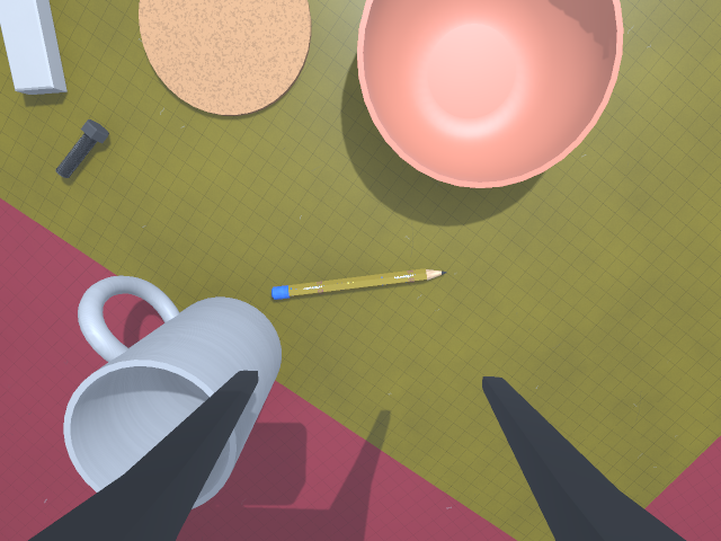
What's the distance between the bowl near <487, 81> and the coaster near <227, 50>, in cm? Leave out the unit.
15.0
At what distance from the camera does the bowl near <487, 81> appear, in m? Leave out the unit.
0.239
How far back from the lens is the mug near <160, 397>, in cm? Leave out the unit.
25.7
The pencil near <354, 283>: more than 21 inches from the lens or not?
no
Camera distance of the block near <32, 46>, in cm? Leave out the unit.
23.2
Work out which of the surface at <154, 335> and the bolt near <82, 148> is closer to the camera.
surface at <154, 335>
